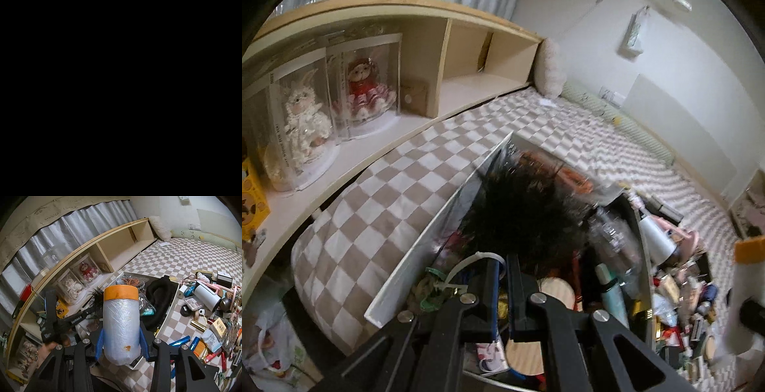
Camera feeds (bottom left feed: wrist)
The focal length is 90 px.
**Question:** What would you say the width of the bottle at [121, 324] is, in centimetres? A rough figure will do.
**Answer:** 4 centimetres

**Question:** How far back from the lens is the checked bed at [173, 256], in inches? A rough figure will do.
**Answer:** 22 inches

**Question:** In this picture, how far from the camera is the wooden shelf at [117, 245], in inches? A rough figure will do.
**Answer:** 34 inches

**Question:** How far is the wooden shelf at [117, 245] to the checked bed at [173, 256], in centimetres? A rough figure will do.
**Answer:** 58 centimetres

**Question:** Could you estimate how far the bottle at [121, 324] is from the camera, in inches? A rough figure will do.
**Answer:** 3 inches

